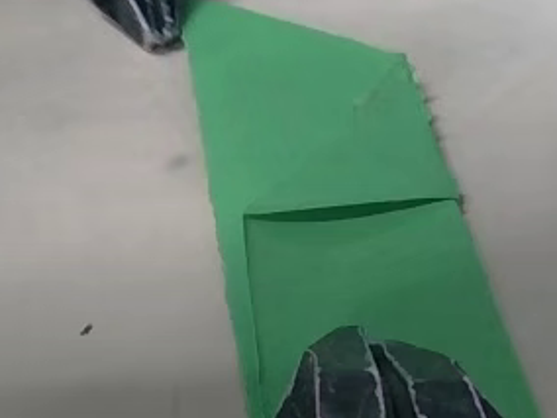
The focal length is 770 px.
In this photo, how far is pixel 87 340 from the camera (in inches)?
4.37

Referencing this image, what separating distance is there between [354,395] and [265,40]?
9.6 centimetres

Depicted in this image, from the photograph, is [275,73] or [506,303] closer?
[506,303]

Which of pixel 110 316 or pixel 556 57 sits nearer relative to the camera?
pixel 110 316

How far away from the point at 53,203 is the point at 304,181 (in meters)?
0.04

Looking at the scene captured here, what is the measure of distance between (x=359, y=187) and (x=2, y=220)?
0.192 ft

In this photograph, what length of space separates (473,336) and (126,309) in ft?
0.17

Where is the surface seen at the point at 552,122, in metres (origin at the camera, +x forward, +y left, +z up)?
(0.135, -0.049, 0.015)

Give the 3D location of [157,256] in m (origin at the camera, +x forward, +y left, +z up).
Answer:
(0.121, 0.019, -0.007)

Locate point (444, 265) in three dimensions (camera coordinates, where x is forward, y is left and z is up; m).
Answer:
(0.115, -0.025, -0.009)

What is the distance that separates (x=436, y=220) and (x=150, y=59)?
0.221ft

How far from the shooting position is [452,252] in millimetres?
117

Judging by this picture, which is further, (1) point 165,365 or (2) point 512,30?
(2) point 512,30

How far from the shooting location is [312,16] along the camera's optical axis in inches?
6.21

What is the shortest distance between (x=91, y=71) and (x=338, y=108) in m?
0.05

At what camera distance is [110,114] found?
5.69 inches

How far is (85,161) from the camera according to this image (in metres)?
0.14

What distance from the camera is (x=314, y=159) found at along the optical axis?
13.1 cm

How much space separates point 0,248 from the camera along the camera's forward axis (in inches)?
4.87

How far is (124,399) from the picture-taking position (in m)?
0.10

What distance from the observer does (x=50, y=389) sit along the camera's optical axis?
106 millimetres
